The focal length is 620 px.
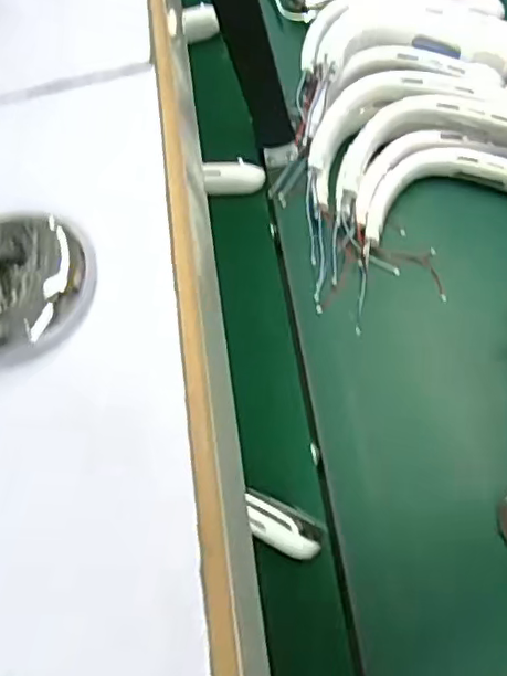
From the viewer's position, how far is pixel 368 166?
670 mm

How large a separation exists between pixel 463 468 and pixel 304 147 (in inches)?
14.82

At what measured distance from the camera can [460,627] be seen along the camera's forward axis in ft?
1.888

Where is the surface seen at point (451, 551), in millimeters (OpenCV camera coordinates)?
(181, 178, 602)

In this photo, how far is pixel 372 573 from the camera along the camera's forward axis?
23.67 inches

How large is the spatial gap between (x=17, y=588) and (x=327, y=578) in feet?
1.402

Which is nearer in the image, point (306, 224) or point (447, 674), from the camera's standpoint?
point (447, 674)

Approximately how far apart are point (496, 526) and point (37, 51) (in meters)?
0.545

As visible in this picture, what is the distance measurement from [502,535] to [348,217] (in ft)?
1.107

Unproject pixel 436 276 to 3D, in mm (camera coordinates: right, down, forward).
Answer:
(204, -71, 671)

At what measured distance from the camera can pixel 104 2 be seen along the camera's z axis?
279 mm

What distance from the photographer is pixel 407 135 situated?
0.659m

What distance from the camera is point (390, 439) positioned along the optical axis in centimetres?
64.1

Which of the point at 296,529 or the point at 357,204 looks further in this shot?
the point at 357,204

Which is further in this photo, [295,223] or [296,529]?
[295,223]

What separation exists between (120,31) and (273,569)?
469mm

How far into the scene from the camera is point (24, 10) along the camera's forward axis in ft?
0.929

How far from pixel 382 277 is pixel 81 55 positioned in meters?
0.462

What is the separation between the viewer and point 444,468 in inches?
24.71

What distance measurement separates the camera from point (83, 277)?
0.234m

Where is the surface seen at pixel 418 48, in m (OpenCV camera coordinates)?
(0.189, -0.337, 0.643)
